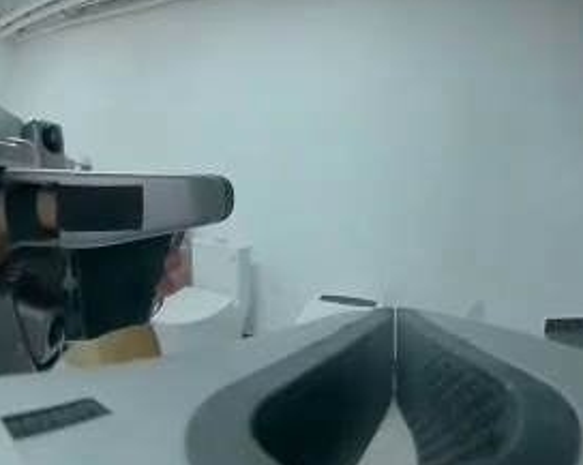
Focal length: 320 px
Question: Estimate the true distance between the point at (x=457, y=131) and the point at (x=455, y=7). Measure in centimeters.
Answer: 76.9 centimeters

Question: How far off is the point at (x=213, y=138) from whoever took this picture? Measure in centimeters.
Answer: 212.3 centimeters

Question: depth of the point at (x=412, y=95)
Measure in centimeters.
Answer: 156.9 centimeters

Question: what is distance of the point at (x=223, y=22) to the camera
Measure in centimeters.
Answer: 201.1 centimeters

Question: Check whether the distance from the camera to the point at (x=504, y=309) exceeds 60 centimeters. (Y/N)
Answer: Y

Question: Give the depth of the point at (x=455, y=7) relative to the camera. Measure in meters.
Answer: 1.382 meters

